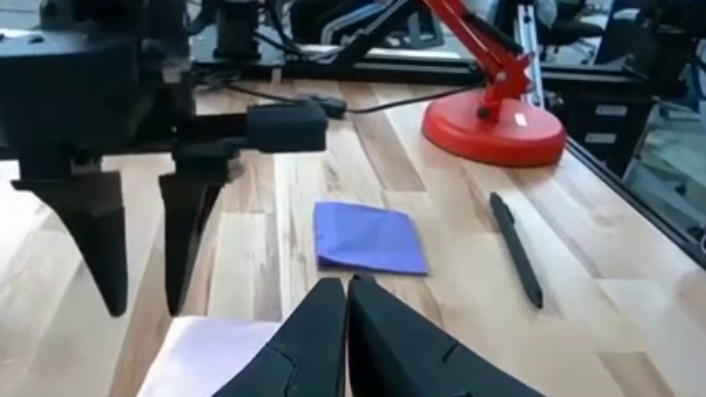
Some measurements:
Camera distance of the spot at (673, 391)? 30.7 cm
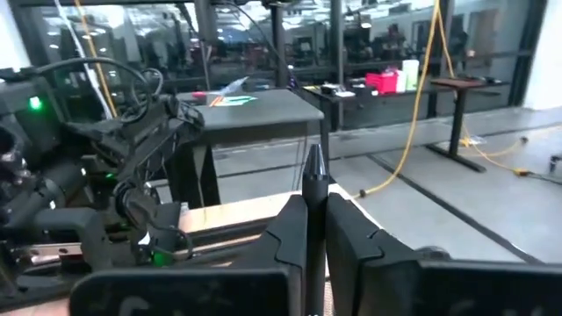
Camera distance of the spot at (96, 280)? 3.5 cm
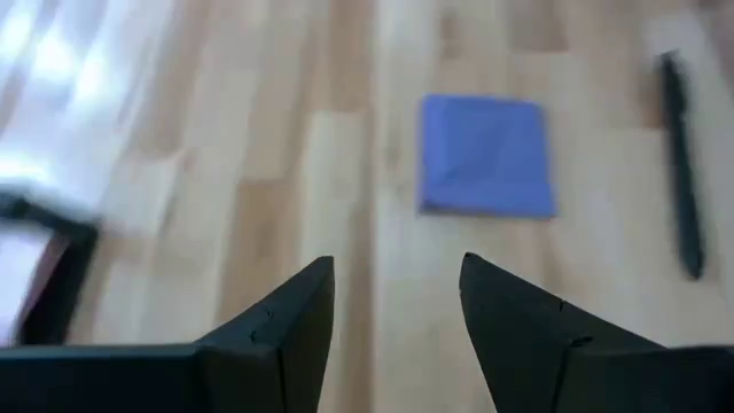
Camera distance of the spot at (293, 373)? 6.5 cm
